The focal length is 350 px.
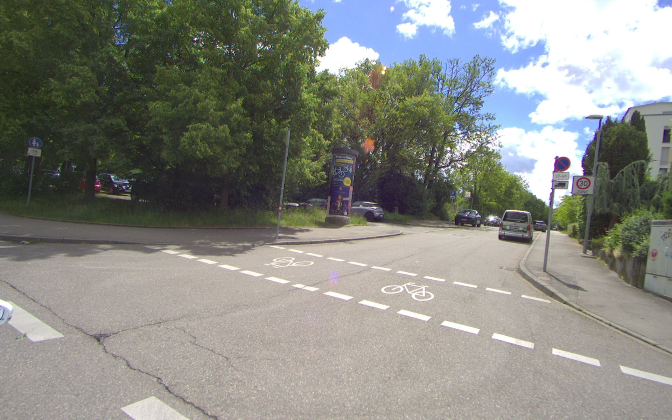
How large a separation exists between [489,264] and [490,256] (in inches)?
75.5

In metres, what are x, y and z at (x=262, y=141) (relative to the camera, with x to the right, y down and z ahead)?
(-3.09, -3.08, 14.17)

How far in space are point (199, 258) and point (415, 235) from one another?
13.3 meters

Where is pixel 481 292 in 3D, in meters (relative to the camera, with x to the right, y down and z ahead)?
(3.08, 1.51, 7.40)

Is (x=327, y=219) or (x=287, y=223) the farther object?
(x=327, y=219)

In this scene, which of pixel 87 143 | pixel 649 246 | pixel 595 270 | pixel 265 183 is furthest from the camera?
pixel 265 183

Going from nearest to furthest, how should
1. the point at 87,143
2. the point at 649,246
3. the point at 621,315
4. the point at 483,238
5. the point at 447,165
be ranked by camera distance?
1. the point at 621,315
2. the point at 649,246
3. the point at 87,143
4. the point at 483,238
5. the point at 447,165

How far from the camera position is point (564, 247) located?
61.7 feet

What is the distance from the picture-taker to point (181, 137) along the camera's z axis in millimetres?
12463

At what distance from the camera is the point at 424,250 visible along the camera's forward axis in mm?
13290

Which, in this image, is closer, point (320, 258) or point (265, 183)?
point (320, 258)

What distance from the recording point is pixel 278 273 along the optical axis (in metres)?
7.56

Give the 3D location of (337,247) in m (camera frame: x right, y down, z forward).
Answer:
(0.00, 0.94, 12.06)

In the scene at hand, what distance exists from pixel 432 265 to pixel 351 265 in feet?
8.71

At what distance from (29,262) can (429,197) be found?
36.1 meters

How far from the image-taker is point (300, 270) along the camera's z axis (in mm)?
8041

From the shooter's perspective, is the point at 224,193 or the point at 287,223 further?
the point at 224,193

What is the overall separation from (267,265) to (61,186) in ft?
63.2

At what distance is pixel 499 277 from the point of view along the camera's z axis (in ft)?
30.5

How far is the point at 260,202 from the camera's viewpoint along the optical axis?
60.5 ft

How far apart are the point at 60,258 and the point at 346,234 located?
10.6 meters

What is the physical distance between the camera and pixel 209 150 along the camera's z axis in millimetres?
10941

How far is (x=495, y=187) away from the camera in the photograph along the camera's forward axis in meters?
68.9
